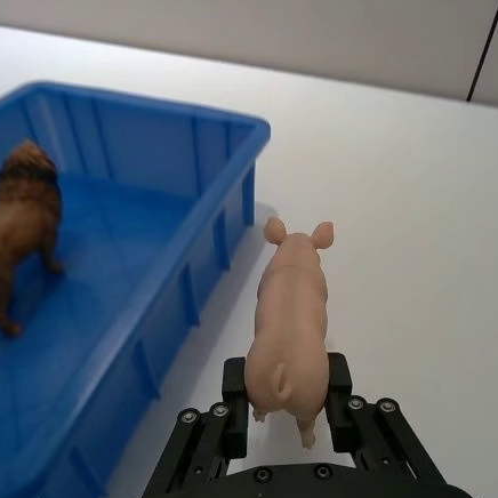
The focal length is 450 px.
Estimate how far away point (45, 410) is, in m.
0.210
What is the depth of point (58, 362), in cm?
22.9
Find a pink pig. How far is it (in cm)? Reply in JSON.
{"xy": [288, 369], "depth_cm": 15.2}
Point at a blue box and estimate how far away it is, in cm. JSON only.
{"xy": [21, 422], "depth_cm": 20.6}
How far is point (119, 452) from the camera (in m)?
0.194
